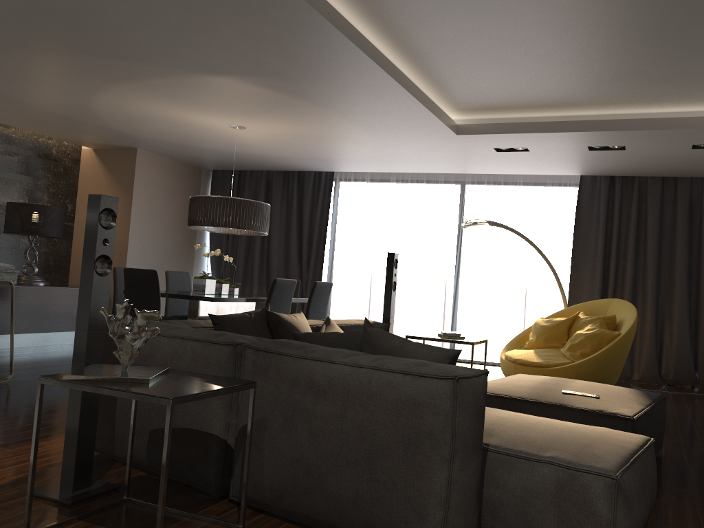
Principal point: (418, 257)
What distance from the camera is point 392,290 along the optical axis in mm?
5440

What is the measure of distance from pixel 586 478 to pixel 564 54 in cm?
314

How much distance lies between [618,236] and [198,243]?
595 cm

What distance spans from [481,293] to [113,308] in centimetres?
446

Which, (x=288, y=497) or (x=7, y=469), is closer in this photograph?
(x=288, y=497)

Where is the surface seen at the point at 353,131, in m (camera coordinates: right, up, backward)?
(-0.66, 1.28, -6.13)

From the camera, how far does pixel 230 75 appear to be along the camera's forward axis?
468 cm

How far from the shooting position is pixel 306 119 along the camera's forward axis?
19.1 feet

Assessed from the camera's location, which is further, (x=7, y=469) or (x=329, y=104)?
(x=329, y=104)

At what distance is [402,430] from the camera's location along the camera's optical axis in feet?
6.93

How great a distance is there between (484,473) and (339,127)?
440 centimetres

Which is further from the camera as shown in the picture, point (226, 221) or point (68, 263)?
point (68, 263)

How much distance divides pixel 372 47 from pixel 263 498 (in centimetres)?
297

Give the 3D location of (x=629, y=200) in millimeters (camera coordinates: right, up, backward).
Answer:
(2611, 713, -7487)

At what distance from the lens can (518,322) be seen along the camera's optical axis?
318 inches

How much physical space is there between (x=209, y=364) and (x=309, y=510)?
790mm

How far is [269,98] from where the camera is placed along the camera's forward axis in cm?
520

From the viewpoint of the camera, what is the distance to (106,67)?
15.4 ft

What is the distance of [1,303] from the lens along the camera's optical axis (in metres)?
6.46

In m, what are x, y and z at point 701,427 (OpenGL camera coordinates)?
(2.29, -1.38, -4.90)

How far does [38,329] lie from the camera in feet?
22.5

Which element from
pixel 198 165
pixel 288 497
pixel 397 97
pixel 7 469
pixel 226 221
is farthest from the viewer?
pixel 198 165

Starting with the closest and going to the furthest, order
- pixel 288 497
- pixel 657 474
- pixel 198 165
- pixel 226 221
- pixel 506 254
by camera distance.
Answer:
pixel 288 497 → pixel 657 474 → pixel 226 221 → pixel 506 254 → pixel 198 165
